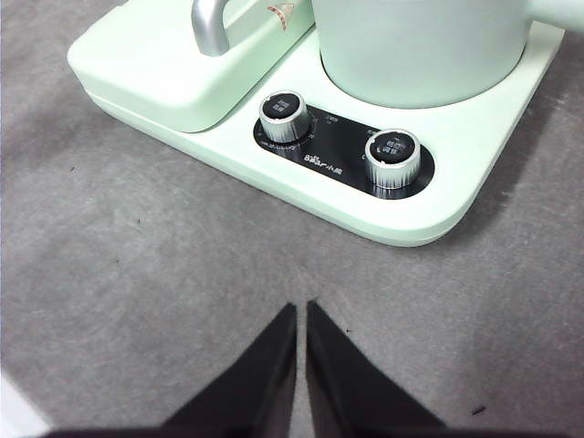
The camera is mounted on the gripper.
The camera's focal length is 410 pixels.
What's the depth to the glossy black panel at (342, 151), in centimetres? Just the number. 28.1
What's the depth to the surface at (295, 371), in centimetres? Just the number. 11.2
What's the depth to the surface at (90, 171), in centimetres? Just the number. 39.9
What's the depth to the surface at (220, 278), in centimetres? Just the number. 30.8
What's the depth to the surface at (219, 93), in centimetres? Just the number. 30.5
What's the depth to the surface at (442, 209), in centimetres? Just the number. 24.4
